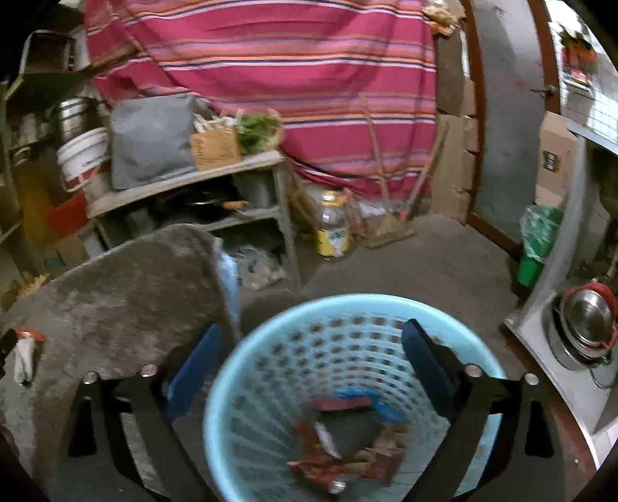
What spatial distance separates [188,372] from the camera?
0.075 meters

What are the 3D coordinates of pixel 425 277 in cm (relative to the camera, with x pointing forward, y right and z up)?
(98.9, 52.2, -10.4)

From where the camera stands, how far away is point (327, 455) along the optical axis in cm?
24.8

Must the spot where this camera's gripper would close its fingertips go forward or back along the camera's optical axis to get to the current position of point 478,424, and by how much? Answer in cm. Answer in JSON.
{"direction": "back", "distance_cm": 8.8}

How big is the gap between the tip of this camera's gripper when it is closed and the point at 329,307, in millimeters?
112

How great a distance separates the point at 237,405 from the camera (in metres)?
0.166

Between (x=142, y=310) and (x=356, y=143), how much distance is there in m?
1.182

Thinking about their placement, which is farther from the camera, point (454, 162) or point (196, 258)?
point (454, 162)

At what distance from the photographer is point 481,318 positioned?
74.4cm

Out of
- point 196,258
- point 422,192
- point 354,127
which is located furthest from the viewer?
point 422,192

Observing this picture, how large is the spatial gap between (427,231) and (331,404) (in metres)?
1.251

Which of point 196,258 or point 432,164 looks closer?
point 196,258

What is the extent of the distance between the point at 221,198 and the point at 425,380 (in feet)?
2.687

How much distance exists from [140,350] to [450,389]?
0.279 metres

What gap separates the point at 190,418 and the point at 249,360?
3.11 inches

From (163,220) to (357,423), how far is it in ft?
3.254

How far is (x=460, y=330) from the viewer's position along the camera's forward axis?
0.614 feet

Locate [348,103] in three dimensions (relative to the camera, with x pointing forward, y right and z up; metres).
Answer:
(1.023, 0.194, 0.766)

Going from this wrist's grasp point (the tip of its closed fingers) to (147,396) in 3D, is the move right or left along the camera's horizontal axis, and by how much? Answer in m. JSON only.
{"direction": "left", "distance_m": 0.054}

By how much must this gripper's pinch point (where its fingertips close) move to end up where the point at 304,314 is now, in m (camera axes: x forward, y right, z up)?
(0.101, -0.007, -0.024)

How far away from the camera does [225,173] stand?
677 mm

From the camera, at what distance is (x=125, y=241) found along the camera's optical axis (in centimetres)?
78.5

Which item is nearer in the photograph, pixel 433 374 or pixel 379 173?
pixel 433 374

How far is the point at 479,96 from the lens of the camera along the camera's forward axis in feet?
2.827

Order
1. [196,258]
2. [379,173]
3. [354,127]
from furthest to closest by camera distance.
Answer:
[379,173]
[354,127]
[196,258]

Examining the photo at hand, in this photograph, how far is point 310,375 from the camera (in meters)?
0.274

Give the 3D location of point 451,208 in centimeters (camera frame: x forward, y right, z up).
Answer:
(137.5, 94.8, 30.5)
